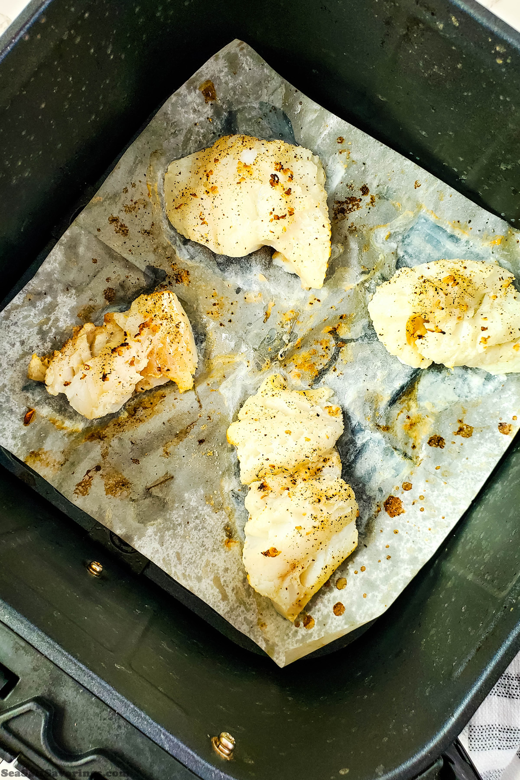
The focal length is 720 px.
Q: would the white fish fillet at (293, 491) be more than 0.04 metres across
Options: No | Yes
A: Yes
